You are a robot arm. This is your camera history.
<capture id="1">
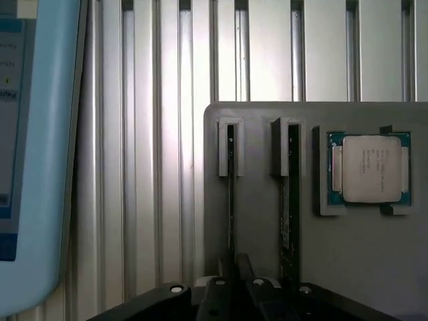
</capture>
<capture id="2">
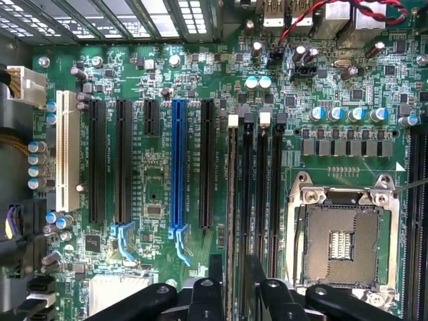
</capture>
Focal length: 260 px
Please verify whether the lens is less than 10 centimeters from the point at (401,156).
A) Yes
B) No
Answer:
B
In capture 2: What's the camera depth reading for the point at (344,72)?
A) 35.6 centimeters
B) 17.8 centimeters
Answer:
B
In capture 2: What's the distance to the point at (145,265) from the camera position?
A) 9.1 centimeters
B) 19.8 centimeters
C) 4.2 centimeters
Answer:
B
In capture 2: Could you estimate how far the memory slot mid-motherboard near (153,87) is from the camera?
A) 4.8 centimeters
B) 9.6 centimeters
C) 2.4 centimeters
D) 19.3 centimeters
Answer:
D
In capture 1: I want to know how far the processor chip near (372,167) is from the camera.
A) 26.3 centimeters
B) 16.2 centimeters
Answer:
B
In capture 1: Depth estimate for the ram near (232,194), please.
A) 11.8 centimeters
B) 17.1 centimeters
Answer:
B
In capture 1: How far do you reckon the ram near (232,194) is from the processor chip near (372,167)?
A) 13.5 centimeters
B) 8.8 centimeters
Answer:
B
